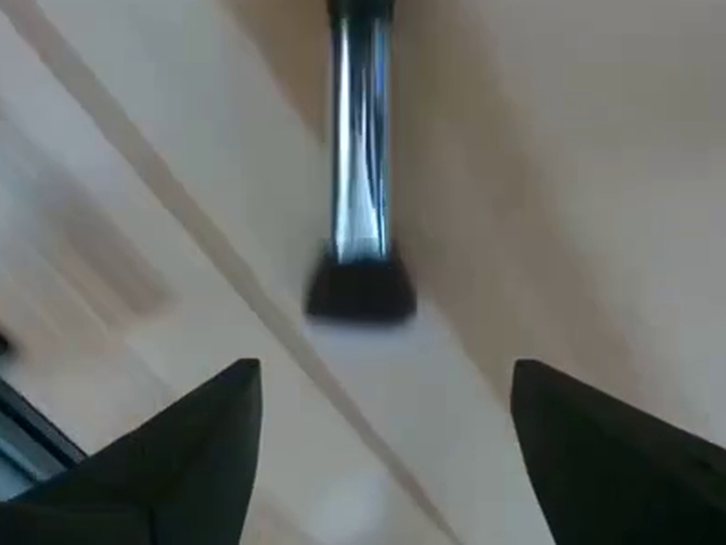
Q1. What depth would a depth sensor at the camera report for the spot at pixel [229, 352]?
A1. Approximately 17cm.

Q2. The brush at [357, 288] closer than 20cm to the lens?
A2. Yep.

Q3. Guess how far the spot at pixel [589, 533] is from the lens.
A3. Approximately 8cm.

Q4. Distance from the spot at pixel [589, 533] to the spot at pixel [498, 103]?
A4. Approximately 8cm.

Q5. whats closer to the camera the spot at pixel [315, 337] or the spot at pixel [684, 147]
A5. The spot at pixel [684, 147].

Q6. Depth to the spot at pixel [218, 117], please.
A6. Approximately 13cm.

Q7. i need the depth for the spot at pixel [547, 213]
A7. Approximately 13cm.

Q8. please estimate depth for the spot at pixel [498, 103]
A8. Approximately 12cm.

